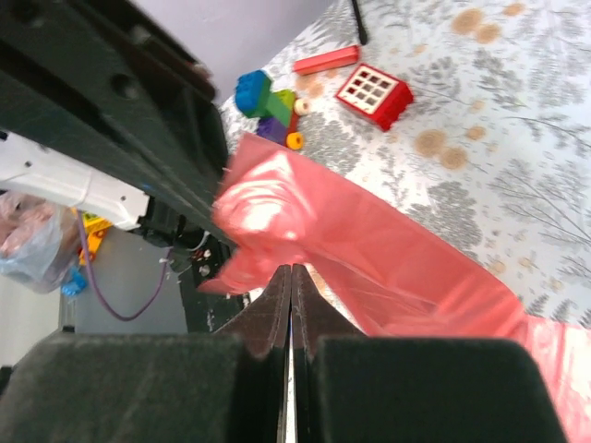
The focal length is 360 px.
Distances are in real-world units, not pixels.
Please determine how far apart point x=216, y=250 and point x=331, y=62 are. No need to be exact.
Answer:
37 cm.
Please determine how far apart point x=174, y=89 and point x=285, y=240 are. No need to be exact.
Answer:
9 cm.
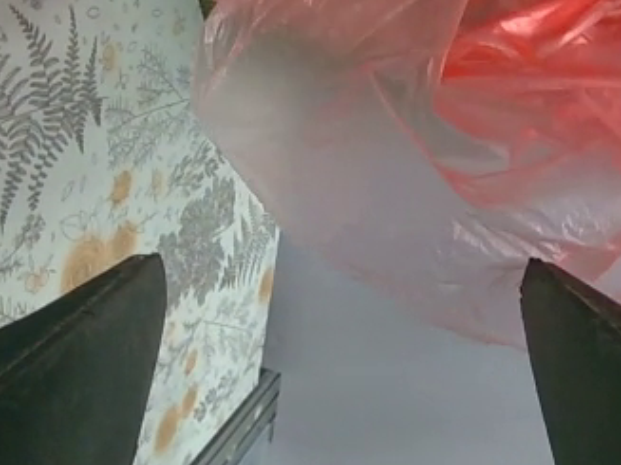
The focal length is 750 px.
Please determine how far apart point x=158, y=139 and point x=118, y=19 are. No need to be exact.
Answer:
10 cm.
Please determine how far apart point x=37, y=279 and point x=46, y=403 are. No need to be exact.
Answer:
31 cm.
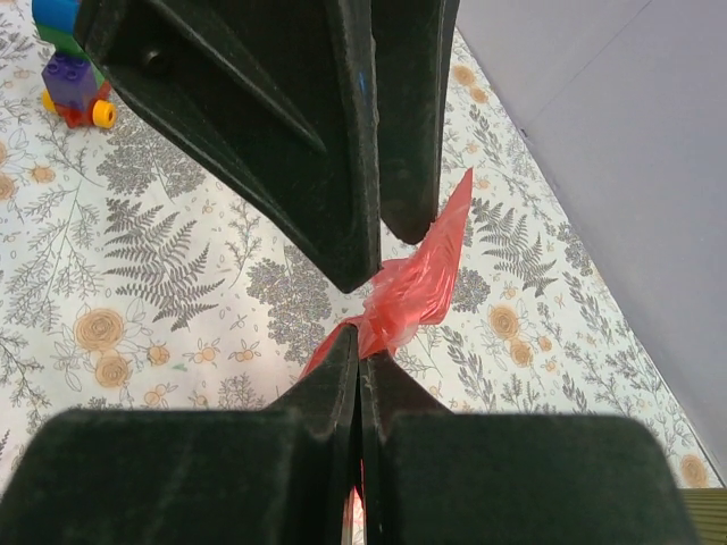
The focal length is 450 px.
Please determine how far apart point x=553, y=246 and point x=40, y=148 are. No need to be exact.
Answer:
61 cm.
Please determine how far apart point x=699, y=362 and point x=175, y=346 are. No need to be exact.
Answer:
60 cm.
